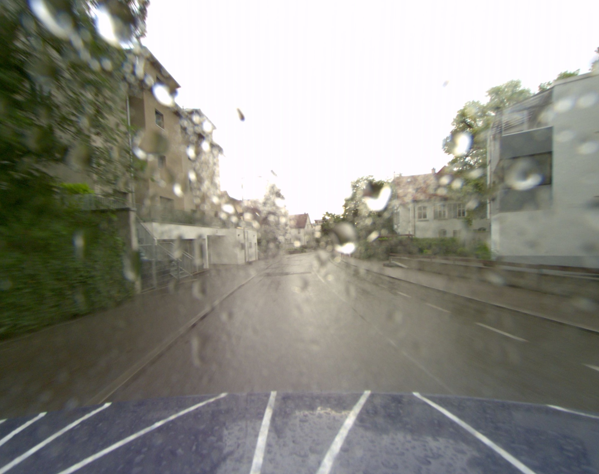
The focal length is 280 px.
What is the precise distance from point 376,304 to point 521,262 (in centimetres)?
1165

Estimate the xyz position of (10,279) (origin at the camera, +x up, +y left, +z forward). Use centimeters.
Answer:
(-71, 493, 424)

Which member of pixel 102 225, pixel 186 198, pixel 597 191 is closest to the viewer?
pixel 102 225

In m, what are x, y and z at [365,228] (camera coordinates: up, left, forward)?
(1.52, -12.35, 55.35)

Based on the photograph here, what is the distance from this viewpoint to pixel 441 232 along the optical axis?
40.1 metres

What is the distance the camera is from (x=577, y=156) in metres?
14.4

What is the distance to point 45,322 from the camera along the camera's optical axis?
4.67 metres

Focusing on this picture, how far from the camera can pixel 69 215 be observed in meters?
7.74

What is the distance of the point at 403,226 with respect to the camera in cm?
4568

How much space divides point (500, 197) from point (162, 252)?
17669mm

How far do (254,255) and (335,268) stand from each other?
1408 centimetres

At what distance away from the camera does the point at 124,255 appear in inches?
316

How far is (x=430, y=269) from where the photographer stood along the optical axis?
48.0 ft

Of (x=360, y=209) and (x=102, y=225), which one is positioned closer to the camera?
(x=102, y=225)

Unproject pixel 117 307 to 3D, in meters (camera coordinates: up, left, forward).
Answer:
(-1.94, 5.01, 7.04)

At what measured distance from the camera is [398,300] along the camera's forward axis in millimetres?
8871

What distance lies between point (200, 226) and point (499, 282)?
16613 millimetres

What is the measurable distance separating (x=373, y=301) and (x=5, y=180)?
9.72 meters

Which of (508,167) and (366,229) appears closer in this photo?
(508,167)

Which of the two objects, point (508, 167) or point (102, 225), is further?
point (508, 167)

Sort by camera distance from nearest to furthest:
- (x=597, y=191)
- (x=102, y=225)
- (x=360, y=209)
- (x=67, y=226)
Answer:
(x=67, y=226)
(x=102, y=225)
(x=597, y=191)
(x=360, y=209)

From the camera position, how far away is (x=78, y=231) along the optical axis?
22.8 ft

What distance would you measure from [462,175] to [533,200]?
71.7ft
